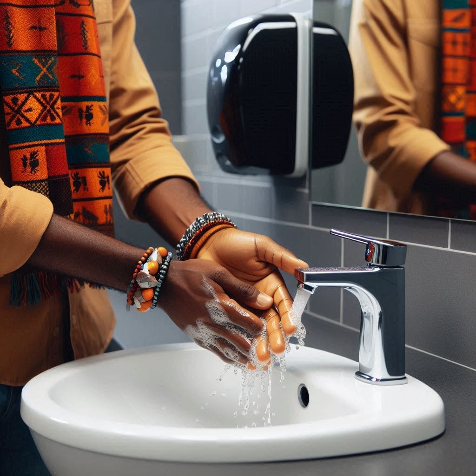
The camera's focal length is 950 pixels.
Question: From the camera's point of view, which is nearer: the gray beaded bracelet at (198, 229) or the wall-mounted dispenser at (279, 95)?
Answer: The gray beaded bracelet.

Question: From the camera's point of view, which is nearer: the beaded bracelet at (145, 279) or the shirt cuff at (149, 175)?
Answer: The beaded bracelet.

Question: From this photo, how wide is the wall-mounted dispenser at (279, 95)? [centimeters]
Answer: 26.1 cm.

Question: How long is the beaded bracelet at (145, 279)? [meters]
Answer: 0.086 m.

